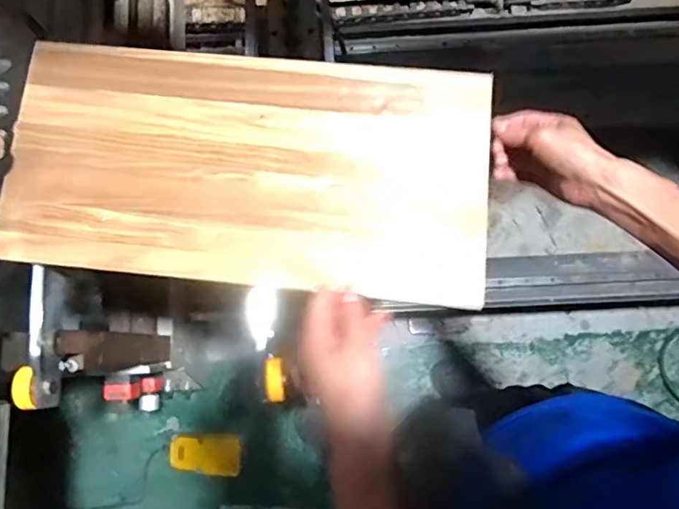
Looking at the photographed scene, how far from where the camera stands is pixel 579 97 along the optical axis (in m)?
1.685

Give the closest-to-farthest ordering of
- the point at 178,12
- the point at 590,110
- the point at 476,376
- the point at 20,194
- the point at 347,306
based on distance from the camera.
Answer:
the point at 347,306
the point at 20,194
the point at 178,12
the point at 476,376
the point at 590,110

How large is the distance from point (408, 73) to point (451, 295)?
26.2 centimetres

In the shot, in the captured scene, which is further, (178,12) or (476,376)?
(476,376)

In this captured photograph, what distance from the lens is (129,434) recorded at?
4.558ft

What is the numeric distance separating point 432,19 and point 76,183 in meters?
1.305

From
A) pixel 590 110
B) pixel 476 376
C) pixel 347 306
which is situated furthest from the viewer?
pixel 590 110

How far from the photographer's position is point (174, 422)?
1.425 m

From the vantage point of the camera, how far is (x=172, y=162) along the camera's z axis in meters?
0.614

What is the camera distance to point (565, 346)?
153.4 centimetres

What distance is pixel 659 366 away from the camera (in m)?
1.584

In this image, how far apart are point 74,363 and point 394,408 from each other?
3.042 ft

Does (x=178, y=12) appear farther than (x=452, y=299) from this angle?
Yes

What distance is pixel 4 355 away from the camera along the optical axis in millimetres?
663

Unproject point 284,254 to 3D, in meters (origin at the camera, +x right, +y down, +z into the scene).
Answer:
(-0.063, -0.001, 0.602)

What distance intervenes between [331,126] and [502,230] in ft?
3.613

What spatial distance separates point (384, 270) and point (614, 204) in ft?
0.778

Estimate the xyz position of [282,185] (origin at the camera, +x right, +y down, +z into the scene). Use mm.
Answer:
(-66, -79, 614)

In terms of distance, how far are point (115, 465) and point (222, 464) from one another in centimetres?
29.3

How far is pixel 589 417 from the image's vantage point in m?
0.546

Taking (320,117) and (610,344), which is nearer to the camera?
(320,117)

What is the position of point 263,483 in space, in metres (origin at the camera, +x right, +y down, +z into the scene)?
(-0.201, 0.590, 1.417)

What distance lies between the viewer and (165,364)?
1077 millimetres
